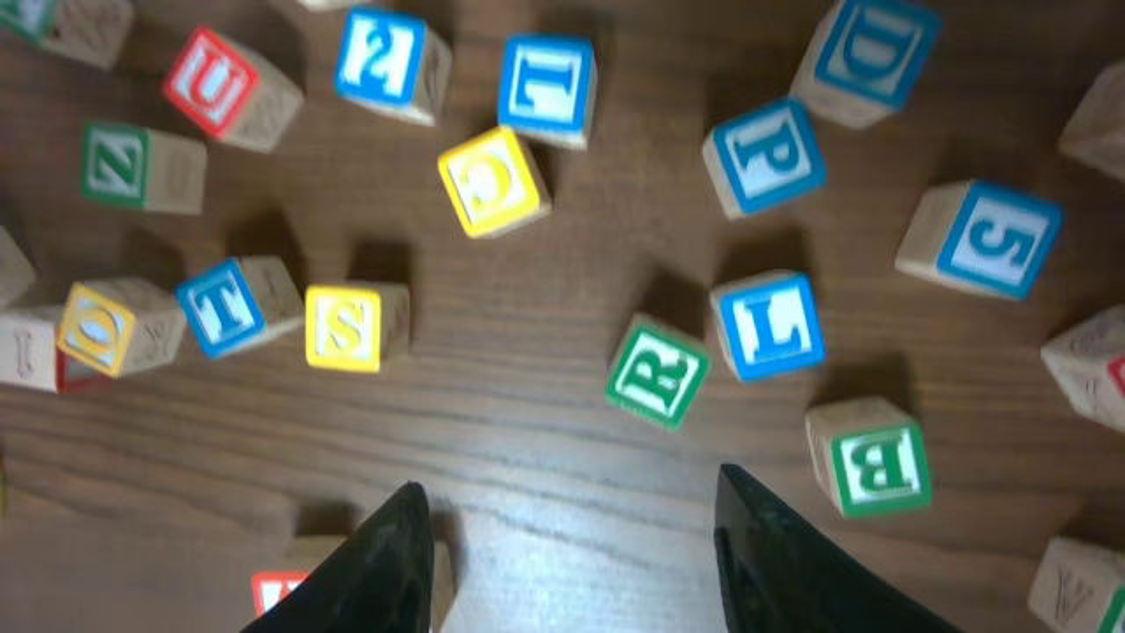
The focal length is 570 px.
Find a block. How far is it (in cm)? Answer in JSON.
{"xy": [763, 159], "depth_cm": 18.7}
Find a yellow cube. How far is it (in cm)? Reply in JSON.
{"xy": [489, 173], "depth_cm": 19.9}
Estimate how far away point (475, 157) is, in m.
0.199
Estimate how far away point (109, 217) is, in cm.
25.5
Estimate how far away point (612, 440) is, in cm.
23.7
